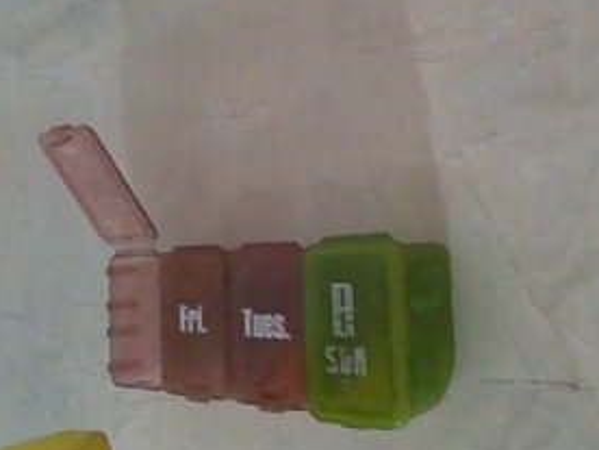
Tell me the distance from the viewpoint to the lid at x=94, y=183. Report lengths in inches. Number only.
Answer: 9.6
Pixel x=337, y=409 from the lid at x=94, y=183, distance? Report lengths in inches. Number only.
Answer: 3.9
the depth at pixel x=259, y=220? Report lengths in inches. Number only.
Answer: 9.8
